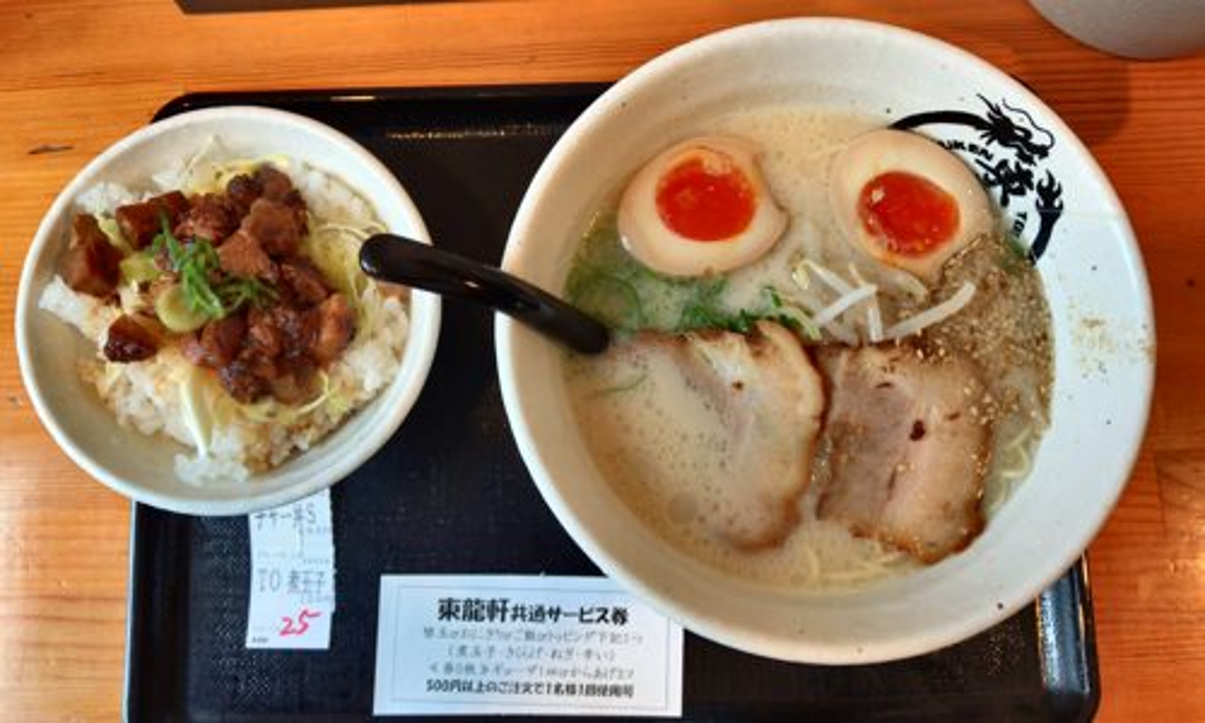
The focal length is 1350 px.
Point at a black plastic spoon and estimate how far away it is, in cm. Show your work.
Position in the image: (480, 287)
Edge pixels: (360, 247), (608, 338)
Apparent size = sqrt((608 - 360)**2 + (338 - 247)**2) = 264 px
Physical size ~ 7.6 cm
Depth = focal length * physical size / apparent size = 1350 * 7.6 / 264 = 38.9 cm
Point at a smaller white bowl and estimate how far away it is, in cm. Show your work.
Position in the image: (157, 454)
Edge pixels: (104, 483), (331, 131)
Apparent size = sqrt((331 - 104)**2 + (483 - 131)**2) = 419 px
Physical size ~ 14.5 cm
Depth = focal length * physical size / apparent size = 1350 * 14.5 / 419 = 46.7 cm
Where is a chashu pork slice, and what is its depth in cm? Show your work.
Position in the image: (757, 425)
Edge pixels: (748, 333), (769, 545)
Apparent size = sqrt((769 - 748)**2 + (545 - 333)**2) = 213 px
Physical size ~ 6.8 cm
Depth = focal length * physical size / apparent size = 1350 * 6.8 / 213 = 43.1 cm
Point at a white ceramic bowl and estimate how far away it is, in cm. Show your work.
Position in the image: (1066, 271)
Edge pixels: (666, 54), (1032, 598)
Apparent size = sqrt((1032 - 666)**2 + (598 - 54)**2) = 656 px
Physical size ~ 20.6 cm
Depth = focal length * physical size / apparent size = 1350 * 20.6 / 656 = 42.4 cm
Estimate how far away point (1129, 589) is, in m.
0.463
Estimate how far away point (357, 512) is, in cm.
47.4
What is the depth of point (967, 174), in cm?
44.8
